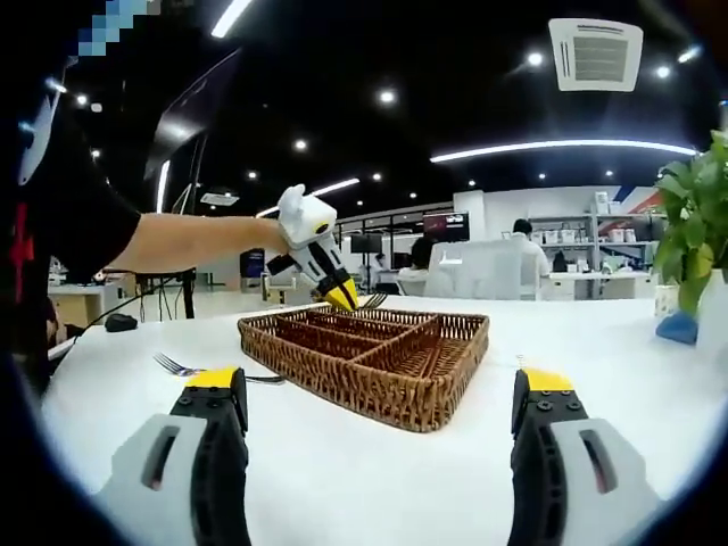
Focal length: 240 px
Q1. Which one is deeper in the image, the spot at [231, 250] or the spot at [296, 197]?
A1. the spot at [231, 250]

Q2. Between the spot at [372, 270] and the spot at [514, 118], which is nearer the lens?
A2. the spot at [514, 118]

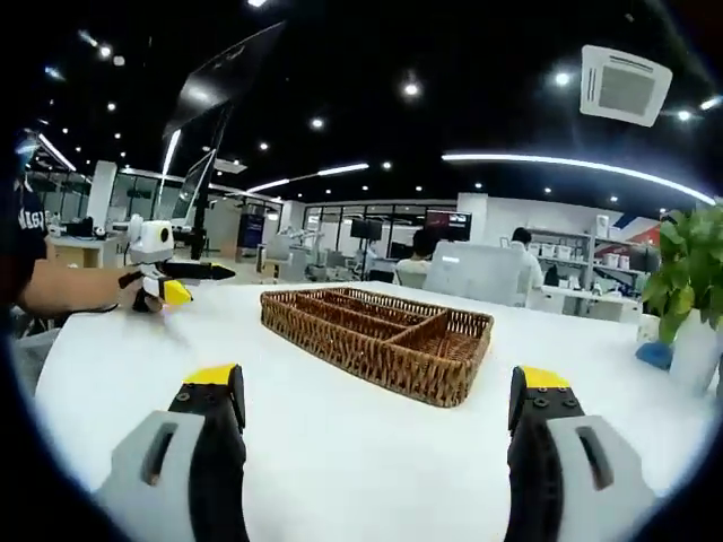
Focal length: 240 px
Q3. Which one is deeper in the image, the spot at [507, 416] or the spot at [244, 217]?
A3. the spot at [244, 217]

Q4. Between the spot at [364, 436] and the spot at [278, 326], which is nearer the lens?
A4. the spot at [364, 436]

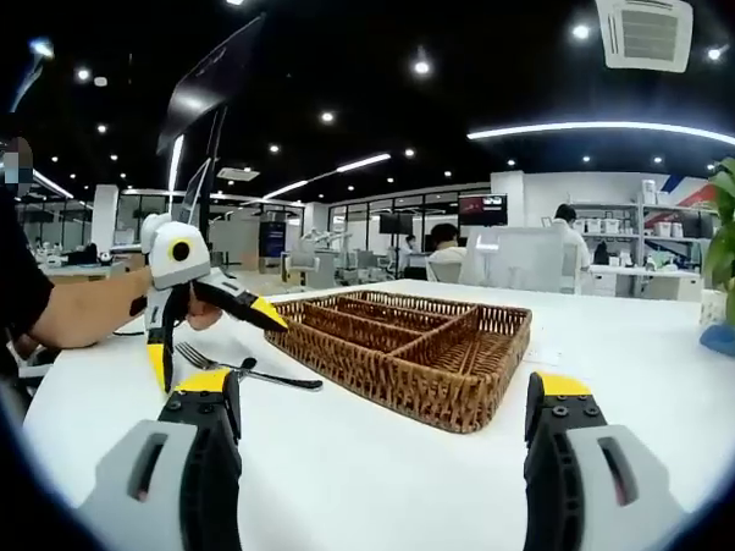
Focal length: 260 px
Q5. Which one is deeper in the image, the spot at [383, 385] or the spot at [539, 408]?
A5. the spot at [383, 385]

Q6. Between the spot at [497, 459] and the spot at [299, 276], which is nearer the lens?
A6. the spot at [497, 459]

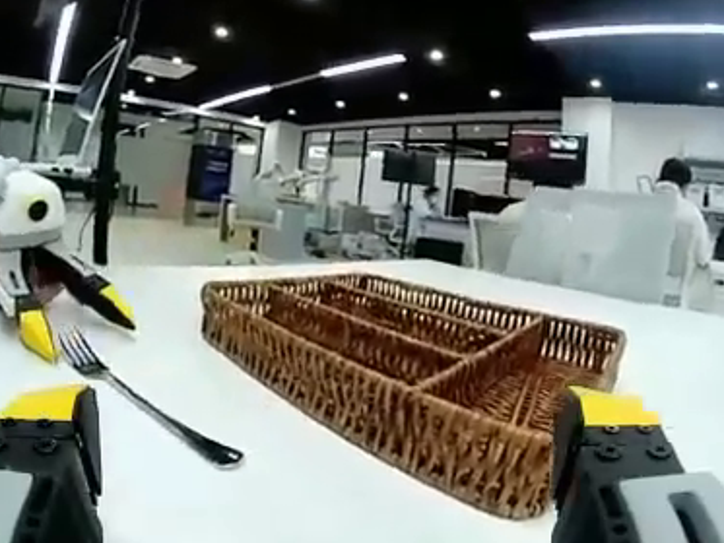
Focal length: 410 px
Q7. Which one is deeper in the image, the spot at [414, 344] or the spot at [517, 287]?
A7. the spot at [517, 287]

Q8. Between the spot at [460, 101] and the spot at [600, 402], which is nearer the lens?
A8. the spot at [600, 402]

